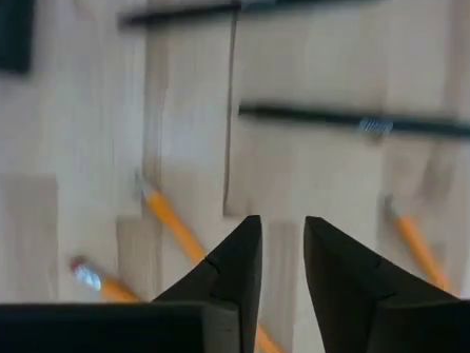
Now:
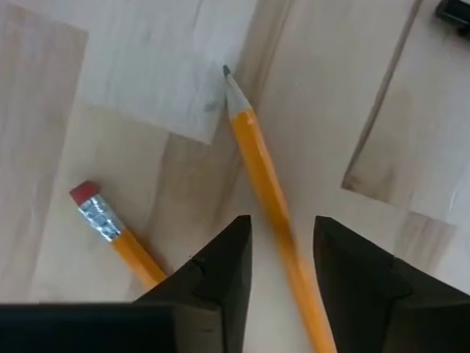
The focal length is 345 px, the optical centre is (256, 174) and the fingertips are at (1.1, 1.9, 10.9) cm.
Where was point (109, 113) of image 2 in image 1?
[80, 214]
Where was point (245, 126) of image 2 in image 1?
[157, 202]
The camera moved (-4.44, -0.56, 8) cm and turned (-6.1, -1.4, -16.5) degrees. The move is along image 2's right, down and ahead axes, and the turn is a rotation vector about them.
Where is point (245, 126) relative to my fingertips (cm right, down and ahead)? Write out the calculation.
Match in image 1: (157, 202)
Lens distortion: small
Without the rotation = (157, 202) rotated by (6.1, 1.4, 16.5) degrees = (167, 138)
Parallax in x = 167 - 245 = -78 px
Pixels from centre = 167 - 256 = -89 px
Depth = (focal length * move right - pixels from centre * move ahead) / parallax = (345 * (-4.44) - (-89) * 8) / (-78) = (-1531.8 - (-712)) / (-78) = -819.8 / (-78) = 10.5 cm
Right of the camera = (x - centre x) * depth / focal length = (245 - 256) * 10.5 / 345 = -0.3 cm
Down from the camera = (y - centre y) * depth / focal length = (126 - 174) * 10.5 / 345 = -1.5 cm
From the fingertips = (right, down, depth) - fingertips = (-0.3, -1.5, 10.5) - (1.1, 1.9, 10.9) = (-1.4, -3.4, -0.4) cm
Is that point where the fingertips would close? no
